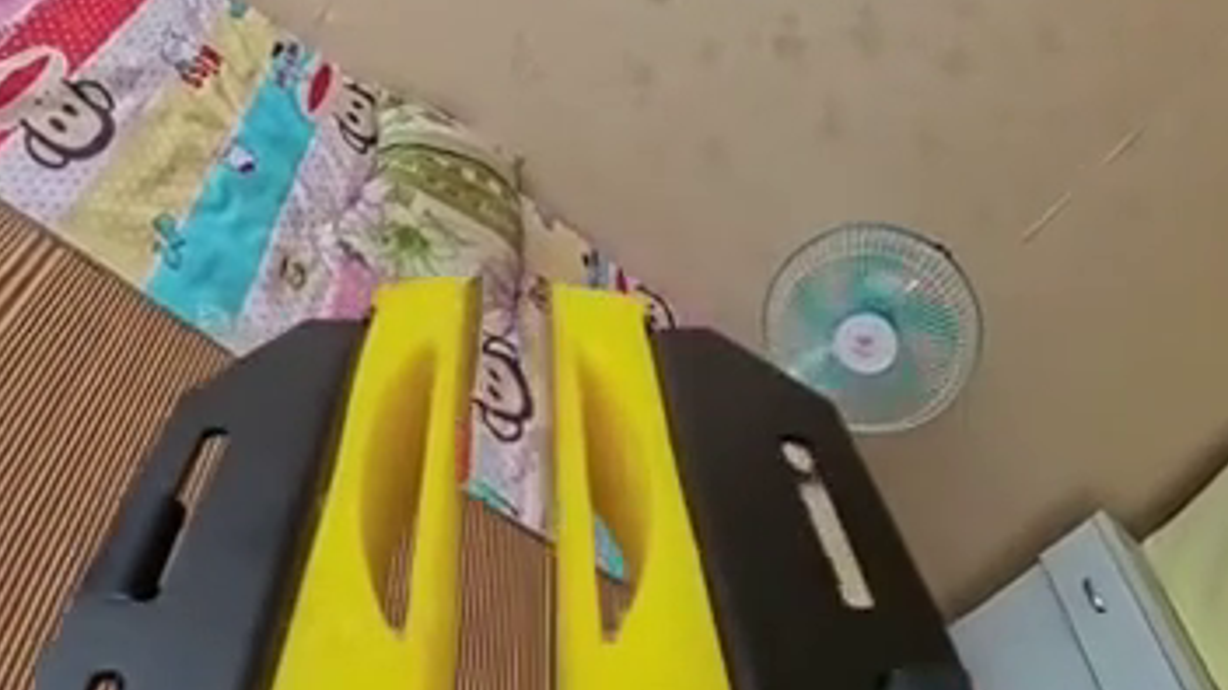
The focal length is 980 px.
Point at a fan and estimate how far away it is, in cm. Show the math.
Pixel: (879, 316)
Endpoints: (799, 252), (961, 391)
Size in the image = √((961 - 799)² + (391 - 252)²) = 213 px
True size ≈ 40.9 cm
Distance from the camera = focal length × true size / size in the image = 980 × 40.9 / 213 = 188.2 cm
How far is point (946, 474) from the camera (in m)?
2.42
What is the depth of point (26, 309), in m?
0.99
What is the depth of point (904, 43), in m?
1.86
